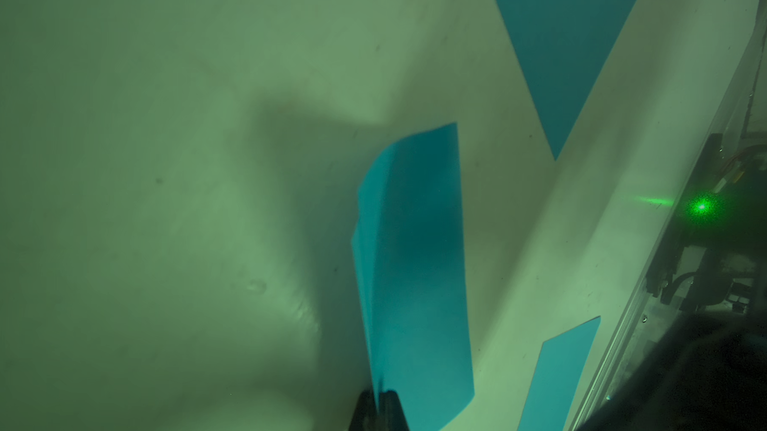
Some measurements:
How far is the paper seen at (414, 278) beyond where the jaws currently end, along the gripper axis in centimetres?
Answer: Looks like 1.6cm.
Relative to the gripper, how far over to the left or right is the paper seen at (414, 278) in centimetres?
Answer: Should be 1.1cm right.
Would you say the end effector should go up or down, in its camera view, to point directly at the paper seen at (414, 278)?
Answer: Go up.
